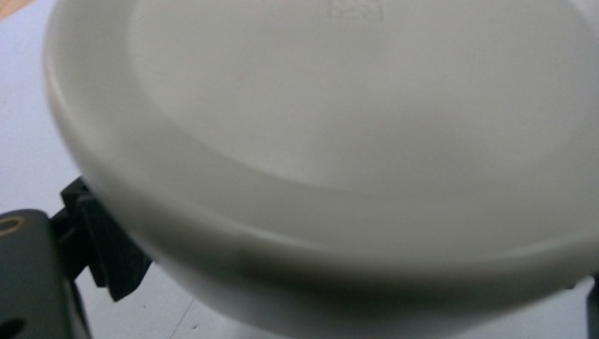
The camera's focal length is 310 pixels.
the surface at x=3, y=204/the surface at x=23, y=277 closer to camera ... the surface at x=23, y=277
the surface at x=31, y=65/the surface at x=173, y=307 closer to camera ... the surface at x=173, y=307
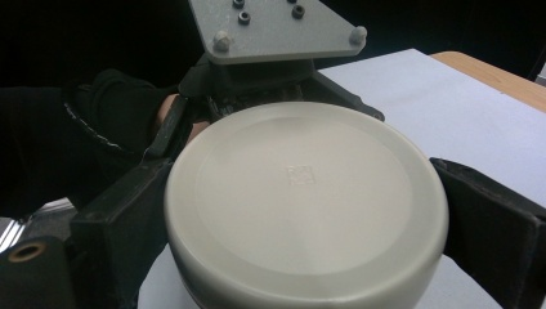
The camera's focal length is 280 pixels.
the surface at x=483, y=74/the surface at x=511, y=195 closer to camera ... the surface at x=511, y=195
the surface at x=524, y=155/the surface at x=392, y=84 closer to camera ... the surface at x=524, y=155
